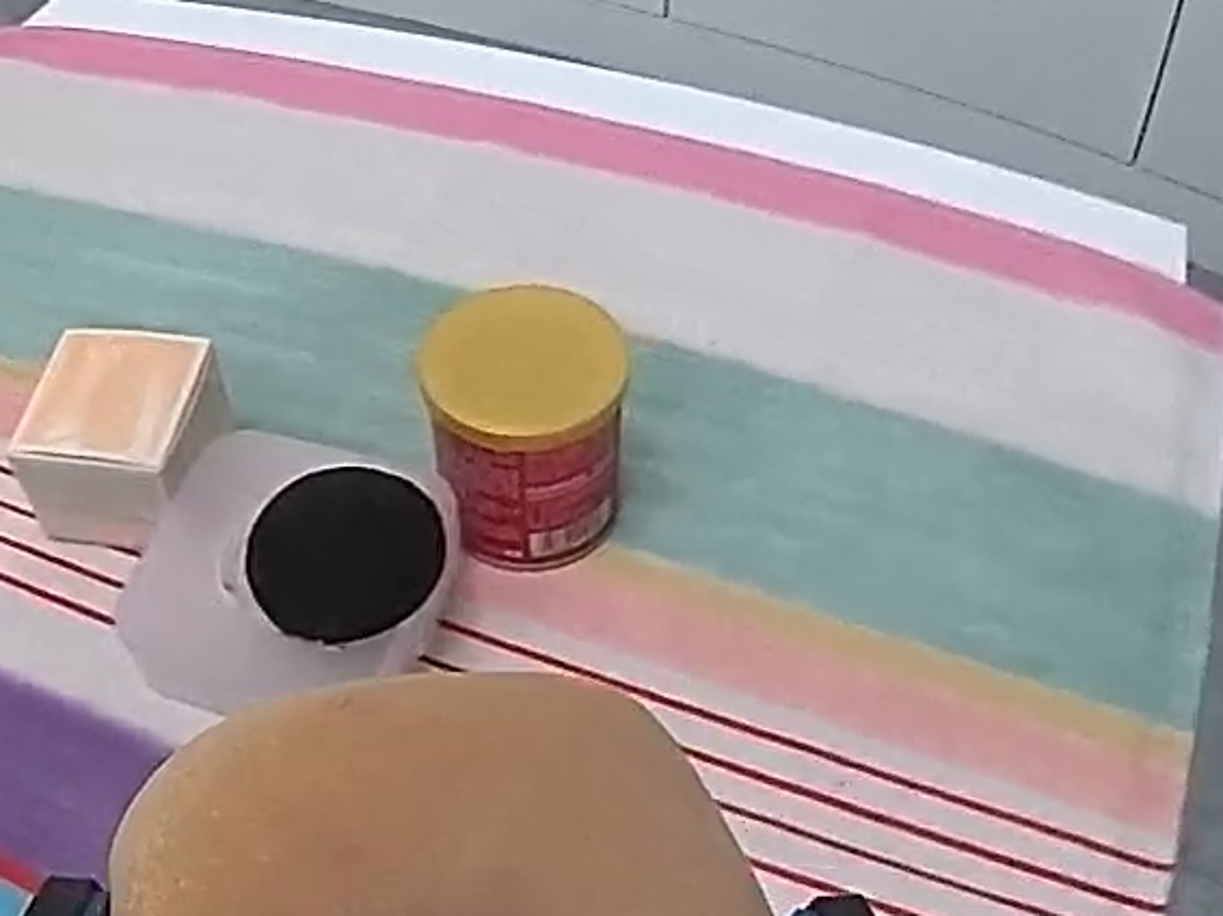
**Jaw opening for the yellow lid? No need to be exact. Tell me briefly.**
For the yellow lid, the width is 6 cm.

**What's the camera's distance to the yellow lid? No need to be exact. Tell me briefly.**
Measured from the camera, the yellow lid is 35 cm away.

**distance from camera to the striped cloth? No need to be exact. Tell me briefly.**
The striped cloth appears at a camera distance of 37 cm.

